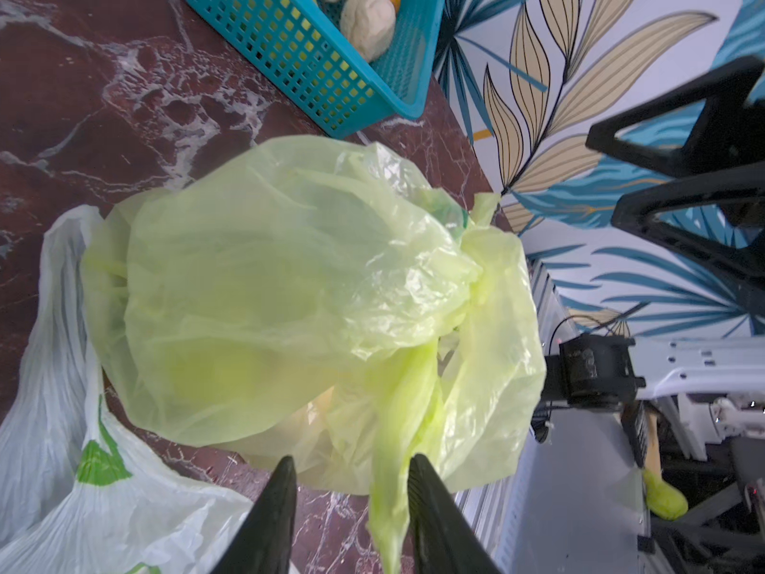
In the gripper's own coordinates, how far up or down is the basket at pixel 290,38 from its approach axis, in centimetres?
14 centimetres up
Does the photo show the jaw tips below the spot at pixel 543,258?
Yes
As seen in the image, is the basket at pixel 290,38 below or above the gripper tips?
Above
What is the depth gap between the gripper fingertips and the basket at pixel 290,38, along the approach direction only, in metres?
About 0.29 metres
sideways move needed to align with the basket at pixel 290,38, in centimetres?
5 centimetres to the left
